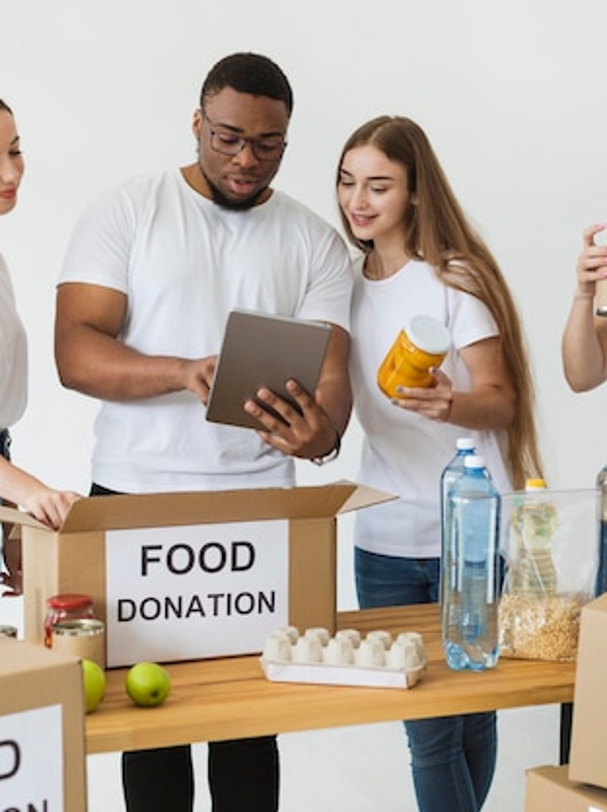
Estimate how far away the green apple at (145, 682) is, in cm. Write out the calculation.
Endpoints: (125, 684), (171, 684)
Real size ~ 5.5 cm
Apparent size = 171 - 125 = 46 px
Focal length ~ 1440 px
Distance = focal length * real size / apparent size = 1440 * 5.5 / 46 = 172.2 cm
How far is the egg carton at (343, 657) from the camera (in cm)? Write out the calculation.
Endpoints: (261, 654), (426, 662)
Real size ~ 20.9 cm
Apparent size = sqrt((426 - 261)**2 + (662 - 654)**2) = 165 px
Distance = focal length * real size / apparent size = 1440 * 20.9 / 165 = 182.4 cm
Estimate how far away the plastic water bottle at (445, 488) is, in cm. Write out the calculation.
Endpoints: (475, 442), (441, 550)
Real size ~ 15.6 cm
Apparent size = sqrt((475 - 441)**2 + (550 - 442)**2) = 113 px
Distance = focal length * real size / apparent size = 1440 * 15.6 / 113 = 198.8 cm
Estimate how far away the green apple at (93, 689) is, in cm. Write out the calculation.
Endpoints: (89, 659), (92, 712)
Real size ~ 6.2 cm
Apparent size = sqrt((92 - 89)**2 + (712 - 659)**2) = 53 px
Distance = focal length * real size / apparent size = 1440 * 6.2 / 53 = 168.5 cm
